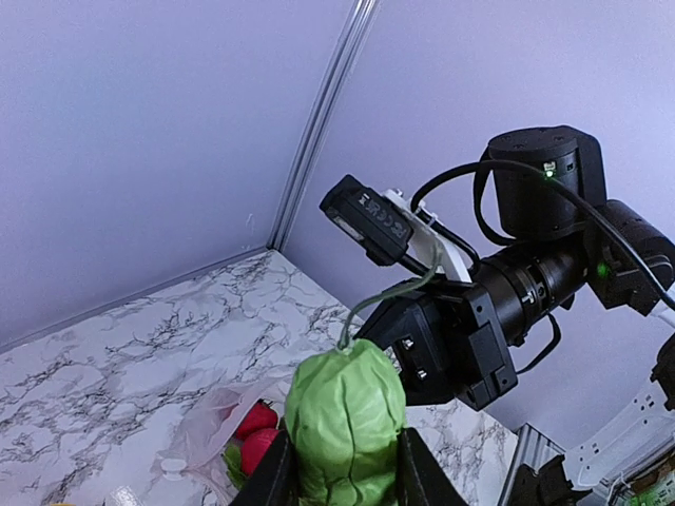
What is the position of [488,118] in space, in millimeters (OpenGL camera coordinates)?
(249, 243, -546)

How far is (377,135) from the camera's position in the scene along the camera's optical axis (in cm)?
67.4

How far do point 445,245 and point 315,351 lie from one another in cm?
48.9

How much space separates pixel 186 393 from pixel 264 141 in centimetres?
47.3

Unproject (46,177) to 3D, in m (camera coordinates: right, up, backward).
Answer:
(-0.385, 0.107, -0.342)

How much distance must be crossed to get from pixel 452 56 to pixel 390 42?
13.0 centimetres

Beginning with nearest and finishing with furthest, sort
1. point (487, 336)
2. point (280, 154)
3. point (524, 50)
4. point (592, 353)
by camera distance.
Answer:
1. point (487, 336)
2. point (524, 50)
3. point (592, 353)
4. point (280, 154)

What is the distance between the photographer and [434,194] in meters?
0.645

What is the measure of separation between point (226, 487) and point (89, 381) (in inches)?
9.77

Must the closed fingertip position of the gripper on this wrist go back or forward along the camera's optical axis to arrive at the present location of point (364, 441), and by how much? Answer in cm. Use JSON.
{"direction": "back", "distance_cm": 1.7}

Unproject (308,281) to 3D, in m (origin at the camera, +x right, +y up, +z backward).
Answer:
(-0.080, -0.049, -0.796)

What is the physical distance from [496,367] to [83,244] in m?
0.555

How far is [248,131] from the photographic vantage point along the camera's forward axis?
60.4 centimetres

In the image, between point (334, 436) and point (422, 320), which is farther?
point (422, 320)

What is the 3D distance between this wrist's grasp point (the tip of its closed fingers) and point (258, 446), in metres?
0.332

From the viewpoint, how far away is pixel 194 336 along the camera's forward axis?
554mm

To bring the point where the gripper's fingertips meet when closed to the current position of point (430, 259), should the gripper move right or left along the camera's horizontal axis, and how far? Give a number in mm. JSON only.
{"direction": "right", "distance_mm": 50}

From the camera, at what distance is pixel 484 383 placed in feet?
0.557

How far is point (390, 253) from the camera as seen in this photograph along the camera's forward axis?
0.626 ft

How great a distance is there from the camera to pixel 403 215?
19.8 cm

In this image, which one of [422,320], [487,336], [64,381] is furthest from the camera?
[64,381]

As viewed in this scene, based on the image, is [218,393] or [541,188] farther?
[218,393]

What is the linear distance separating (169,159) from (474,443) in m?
0.721

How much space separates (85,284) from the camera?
47.9 cm

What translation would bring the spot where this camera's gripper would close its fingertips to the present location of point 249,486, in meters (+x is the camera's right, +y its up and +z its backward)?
(-0.021, 0.005, 0.030)

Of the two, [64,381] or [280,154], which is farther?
[280,154]

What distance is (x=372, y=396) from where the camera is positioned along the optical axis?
7.9cm
